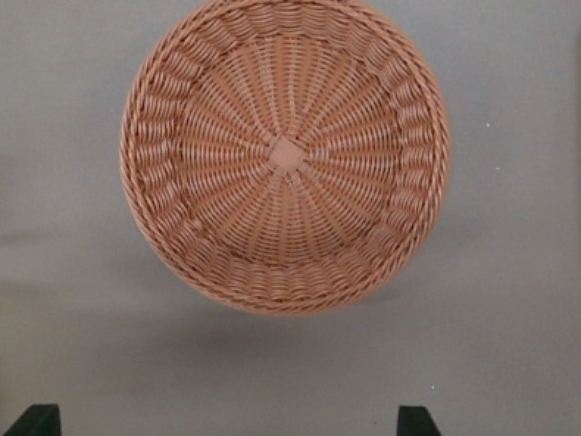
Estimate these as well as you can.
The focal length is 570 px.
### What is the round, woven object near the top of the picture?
It is a wicker basket.

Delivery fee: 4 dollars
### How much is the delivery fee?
The delivery fee is 4 dollars.

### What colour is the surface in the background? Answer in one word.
Grey

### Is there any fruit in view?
No, there isn't.

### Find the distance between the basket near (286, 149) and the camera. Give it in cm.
54.9 cm.

